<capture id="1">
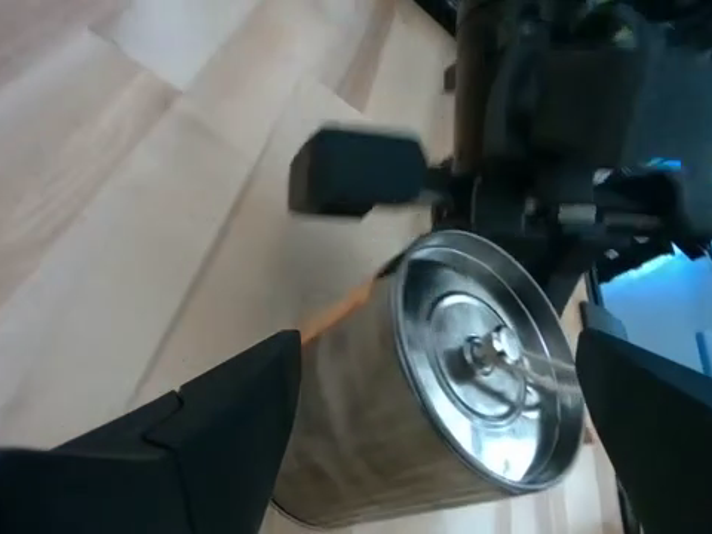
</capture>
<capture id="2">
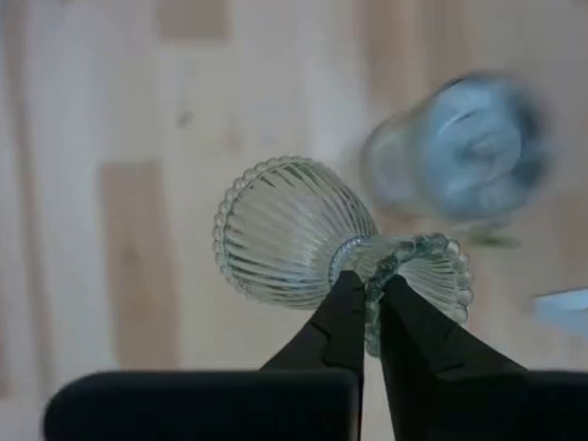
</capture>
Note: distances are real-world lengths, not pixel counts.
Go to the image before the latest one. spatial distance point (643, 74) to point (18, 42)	9.8 inches.
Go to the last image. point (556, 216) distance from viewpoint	11.5 inches.
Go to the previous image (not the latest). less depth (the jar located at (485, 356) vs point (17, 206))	The jar located at (485, 356).
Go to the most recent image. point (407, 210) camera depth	10.3 inches.
